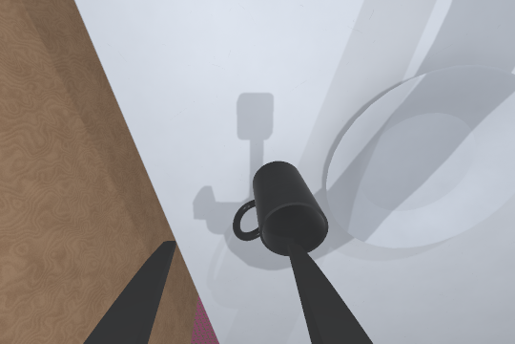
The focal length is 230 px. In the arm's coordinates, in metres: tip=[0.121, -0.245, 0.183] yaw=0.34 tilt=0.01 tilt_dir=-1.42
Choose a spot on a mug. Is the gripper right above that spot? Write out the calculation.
Mug: pixel (286, 221)
Going straight down, the gripper lands at: (233, 155)
Error right in the image ≈ 0.072 m
Error up in the image ≈ -0.073 m
Image right, in the arm's axes = (cos(yaw), sin(yaw)) = (cos(0.34), sin(0.34)) = (0.943, 0.333)
Image up, in the arm's axes = (-sin(yaw), cos(yaw)) = (-0.333, 0.943)
Move = error right × image right + error up × image up = 0.072 × (0.943, 0.333) + (-0.073) × (-0.333, 0.943) = (0.092, -0.045) m
Goal = tip + move = (0.121, -0.245) + (0.092, -0.045) = (0.213, -0.290) m
Distance to move = √(0.092² + (-0.045)²) = 0.102 m
Lined up (within 0.02 m)? 0.102 ≥ 0.02, so no
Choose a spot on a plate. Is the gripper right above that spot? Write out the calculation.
Plate: pixel (433, 157)
Going straight down, the gripper lands at: (233, 155)
Error right in the image ≈ 0.266 m
Error up in the image ≈ 0.003 m
Image right, in the arm's axes = (cos(yaw), sin(yaw)) = (cos(0.34), sin(0.34)) = (0.943, 0.333)
Image up, in the arm's axes = (-sin(yaw), cos(yaw)) = (-0.333, 0.943)
Move = error right × image right + error up × image up = 0.266 × (0.943, 0.333) + 0.003 × (-0.333, 0.943) = (0.250, 0.091) m
Goal = tip + move = (0.121, -0.245) + (0.250, 0.091) = (0.371, -0.154) m
Distance to move = √(0.250² + 0.091²) = 0.266 m
Lined up (within 0.02 m)? 0.266 ≥ 0.02, so no
